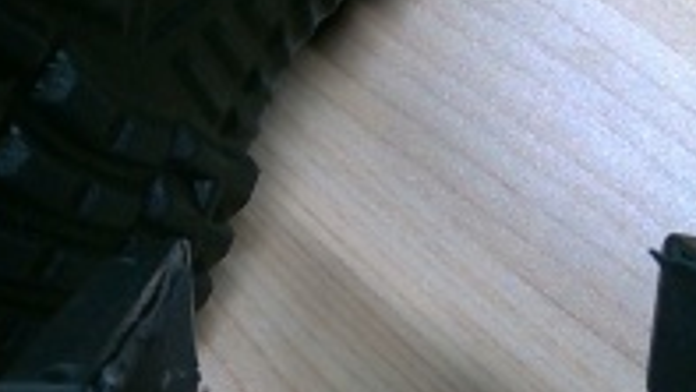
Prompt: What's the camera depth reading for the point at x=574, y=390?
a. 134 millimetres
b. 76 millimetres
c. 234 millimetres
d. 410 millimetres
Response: a

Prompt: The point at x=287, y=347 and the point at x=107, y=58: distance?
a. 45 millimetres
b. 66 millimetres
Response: b

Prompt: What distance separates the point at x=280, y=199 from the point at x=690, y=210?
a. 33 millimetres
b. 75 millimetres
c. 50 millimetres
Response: b

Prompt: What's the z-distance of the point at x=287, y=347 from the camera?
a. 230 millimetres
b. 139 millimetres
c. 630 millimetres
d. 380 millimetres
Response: b

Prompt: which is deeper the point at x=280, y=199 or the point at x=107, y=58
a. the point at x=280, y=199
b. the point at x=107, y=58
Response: a

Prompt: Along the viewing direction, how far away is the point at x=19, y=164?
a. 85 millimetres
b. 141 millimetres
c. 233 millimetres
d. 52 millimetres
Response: a

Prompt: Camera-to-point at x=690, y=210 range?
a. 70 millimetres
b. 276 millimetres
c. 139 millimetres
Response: c

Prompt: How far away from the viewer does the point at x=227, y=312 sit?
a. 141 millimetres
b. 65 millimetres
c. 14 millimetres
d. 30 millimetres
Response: a

